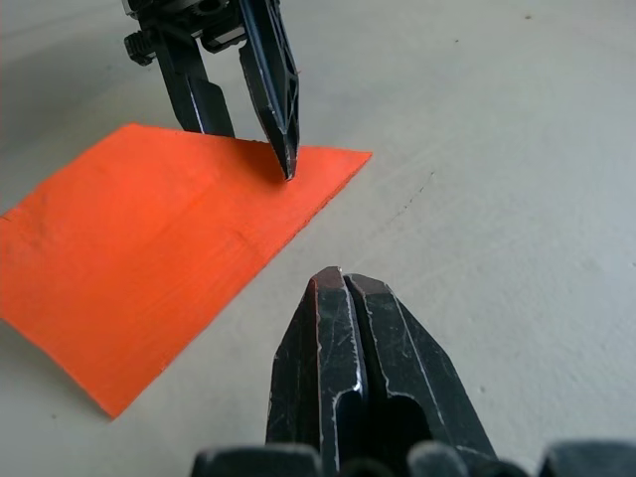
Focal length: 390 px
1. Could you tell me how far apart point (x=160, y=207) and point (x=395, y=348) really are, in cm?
10.7 cm.
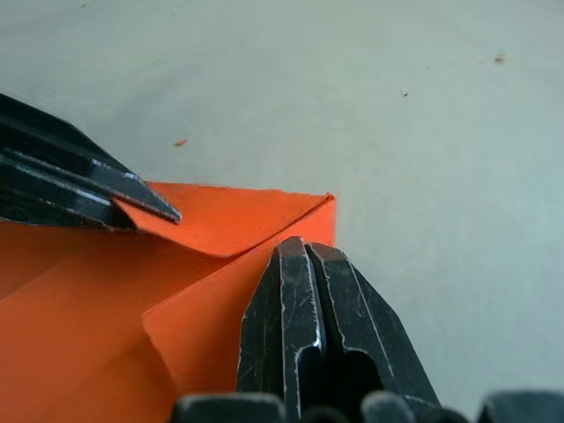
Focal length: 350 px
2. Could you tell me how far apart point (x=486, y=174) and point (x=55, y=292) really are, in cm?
14.6 cm.
